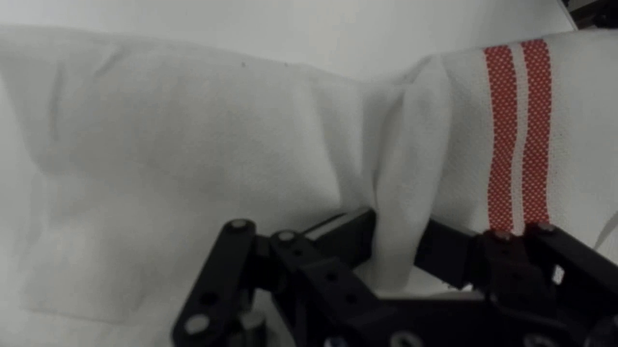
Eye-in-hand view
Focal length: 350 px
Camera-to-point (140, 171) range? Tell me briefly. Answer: About 6.1 inches.
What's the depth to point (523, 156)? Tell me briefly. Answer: About 6.0 inches from the camera.
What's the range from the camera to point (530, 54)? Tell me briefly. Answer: Point (530, 54) sits about 5.7 inches away.
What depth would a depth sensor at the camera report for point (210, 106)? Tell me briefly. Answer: It's roughly 5.8 inches from the lens.
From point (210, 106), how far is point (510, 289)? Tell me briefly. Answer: They're about 4.8 inches apart.
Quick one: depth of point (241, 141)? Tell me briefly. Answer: Its depth is about 5.8 inches.
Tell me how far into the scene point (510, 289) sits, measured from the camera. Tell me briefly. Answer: Looks like 3.5 inches.
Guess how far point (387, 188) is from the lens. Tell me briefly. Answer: The depth is 5.8 inches.
